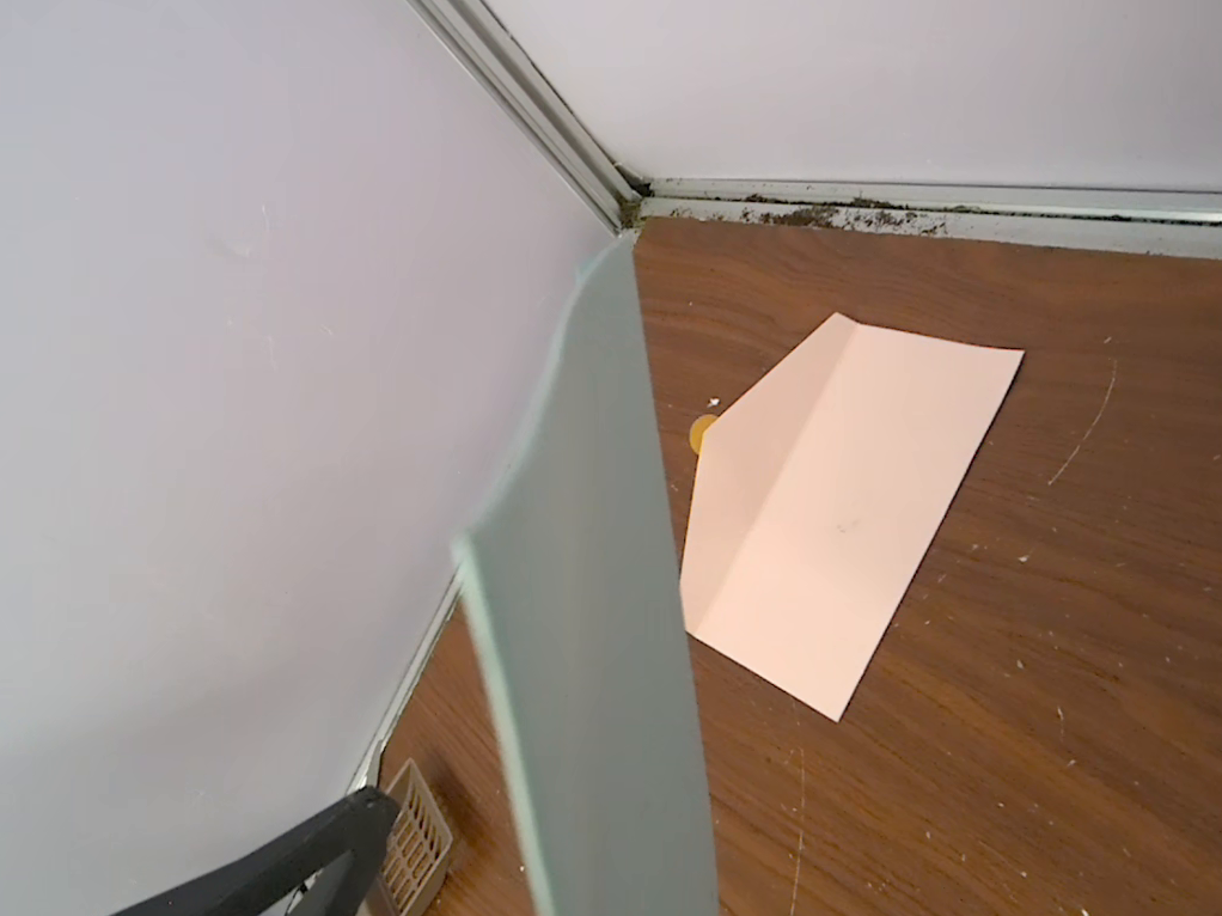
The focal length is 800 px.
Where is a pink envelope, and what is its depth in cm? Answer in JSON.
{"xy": [836, 457], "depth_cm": 53.7}
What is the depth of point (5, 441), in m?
0.517
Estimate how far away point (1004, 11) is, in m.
0.406
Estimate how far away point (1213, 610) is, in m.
0.378
